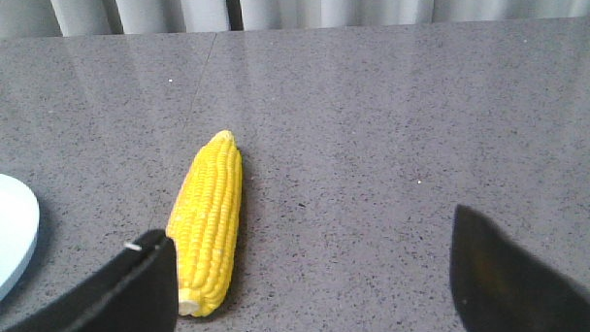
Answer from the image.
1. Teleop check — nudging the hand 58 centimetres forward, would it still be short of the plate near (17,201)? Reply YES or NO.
NO.
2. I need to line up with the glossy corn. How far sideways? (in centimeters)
It's 7.6 centimetres left.
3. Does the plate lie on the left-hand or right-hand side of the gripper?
Left, I think.
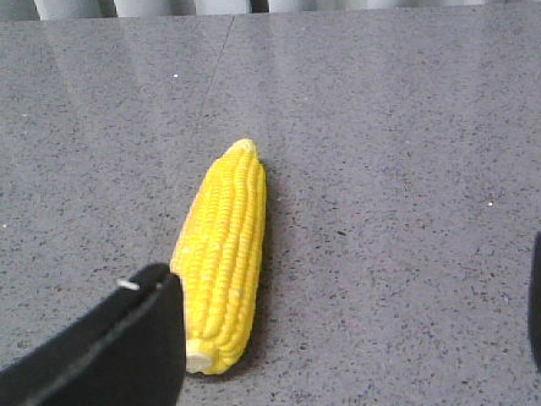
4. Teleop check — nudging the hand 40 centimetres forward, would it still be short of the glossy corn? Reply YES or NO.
NO.
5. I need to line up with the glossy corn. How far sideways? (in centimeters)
It's 7.5 centimetres left.
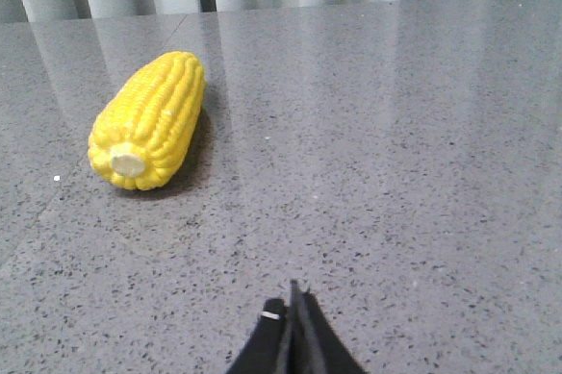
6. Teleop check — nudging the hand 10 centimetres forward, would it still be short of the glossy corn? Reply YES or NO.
YES.
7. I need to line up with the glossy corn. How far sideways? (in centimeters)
It's 7.7 centimetres left.
